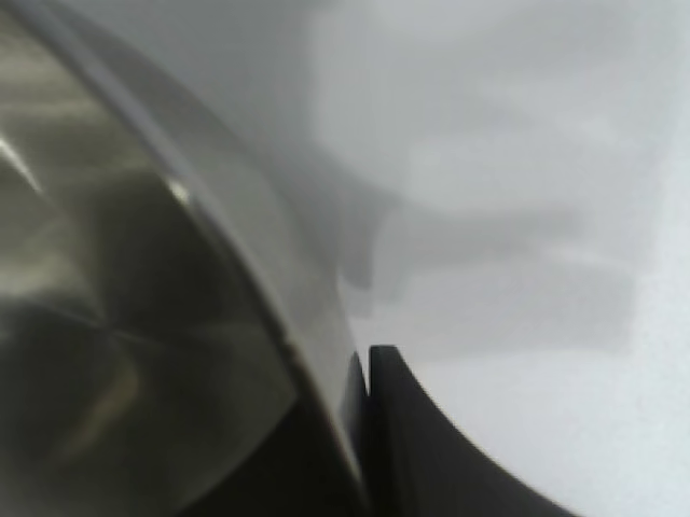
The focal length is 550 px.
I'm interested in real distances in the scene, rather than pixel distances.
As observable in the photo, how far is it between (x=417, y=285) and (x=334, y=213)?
2.7 cm

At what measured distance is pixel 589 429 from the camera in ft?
0.45

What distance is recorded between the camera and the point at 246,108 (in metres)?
0.13

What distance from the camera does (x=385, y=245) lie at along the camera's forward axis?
13.5 centimetres

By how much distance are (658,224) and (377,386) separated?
0.244 feet

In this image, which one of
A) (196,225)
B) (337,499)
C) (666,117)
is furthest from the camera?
(196,225)

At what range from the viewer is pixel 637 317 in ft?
0.42

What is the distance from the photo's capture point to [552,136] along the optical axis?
124 mm

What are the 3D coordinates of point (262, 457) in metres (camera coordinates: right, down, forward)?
(-0.012, 0.029, 0.078)

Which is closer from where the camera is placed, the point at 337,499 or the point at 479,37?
the point at 337,499

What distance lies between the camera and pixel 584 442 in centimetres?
13.6

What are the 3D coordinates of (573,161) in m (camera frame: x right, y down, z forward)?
(0.050, -0.019, 0.124)

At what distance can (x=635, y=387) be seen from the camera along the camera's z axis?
0.13 m

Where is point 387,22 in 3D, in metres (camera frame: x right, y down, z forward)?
(0.009, -0.051, 0.125)

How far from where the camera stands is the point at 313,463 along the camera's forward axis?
0.07 meters

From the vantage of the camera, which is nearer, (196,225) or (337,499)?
(337,499)

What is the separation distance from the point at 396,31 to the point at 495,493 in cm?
9.8

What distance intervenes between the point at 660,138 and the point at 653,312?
0.04 m

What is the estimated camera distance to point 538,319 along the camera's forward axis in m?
0.13

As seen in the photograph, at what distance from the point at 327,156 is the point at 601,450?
98 millimetres

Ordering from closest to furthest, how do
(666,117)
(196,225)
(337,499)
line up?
(337,499)
(666,117)
(196,225)

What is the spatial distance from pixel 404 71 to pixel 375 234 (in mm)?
38
